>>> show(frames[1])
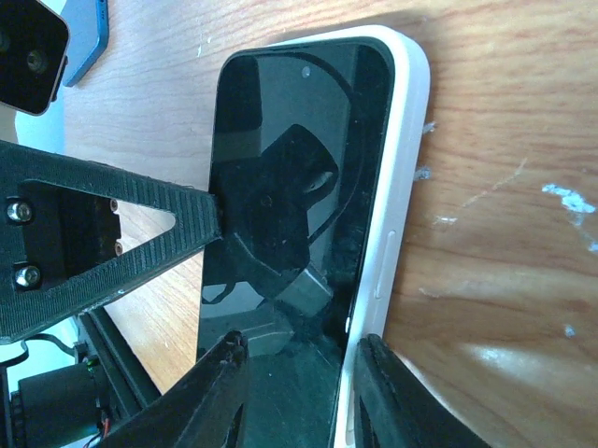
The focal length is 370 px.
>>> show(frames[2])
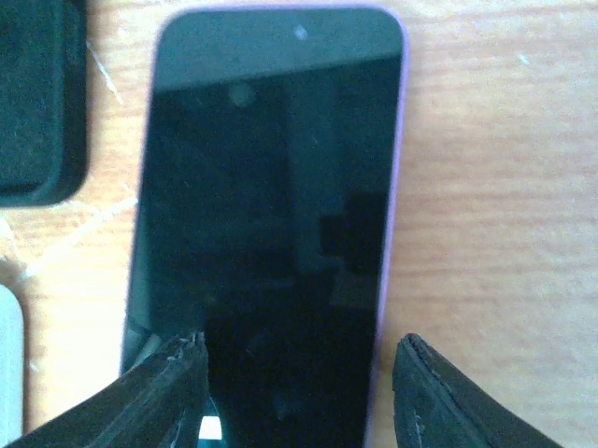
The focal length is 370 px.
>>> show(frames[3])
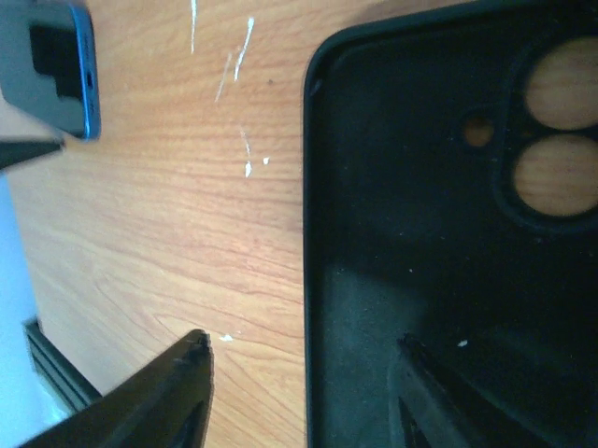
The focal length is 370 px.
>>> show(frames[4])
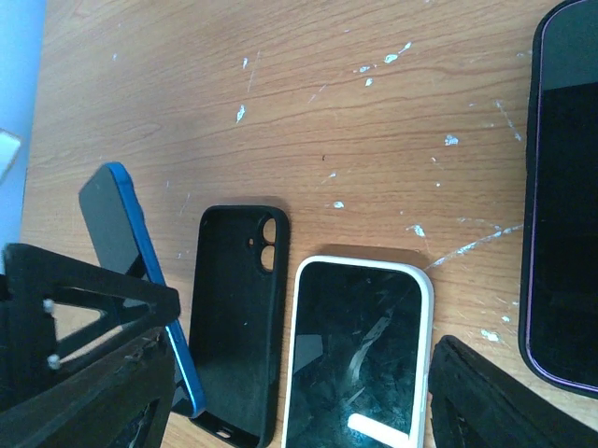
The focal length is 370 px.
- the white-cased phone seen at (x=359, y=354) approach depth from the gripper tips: 61 millimetres
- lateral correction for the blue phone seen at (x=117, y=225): 105 millimetres left
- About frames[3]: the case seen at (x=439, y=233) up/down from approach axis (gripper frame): 28 millimetres up
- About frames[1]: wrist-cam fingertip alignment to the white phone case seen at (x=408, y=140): 23 millimetres right, 51 millimetres up
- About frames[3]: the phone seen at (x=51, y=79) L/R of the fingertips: Left
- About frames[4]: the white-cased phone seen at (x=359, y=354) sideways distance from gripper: 28 millimetres right
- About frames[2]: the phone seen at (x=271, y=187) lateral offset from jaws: 9 millimetres left
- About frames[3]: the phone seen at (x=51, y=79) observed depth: 218 millimetres
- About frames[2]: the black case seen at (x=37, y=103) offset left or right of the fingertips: 85 millimetres left
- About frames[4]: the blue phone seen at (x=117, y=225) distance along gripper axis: 110 millimetres
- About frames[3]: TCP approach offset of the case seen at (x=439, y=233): 10 millimetres
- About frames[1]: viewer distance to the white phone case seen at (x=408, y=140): 84 millimetres
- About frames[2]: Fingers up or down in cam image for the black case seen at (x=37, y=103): Up
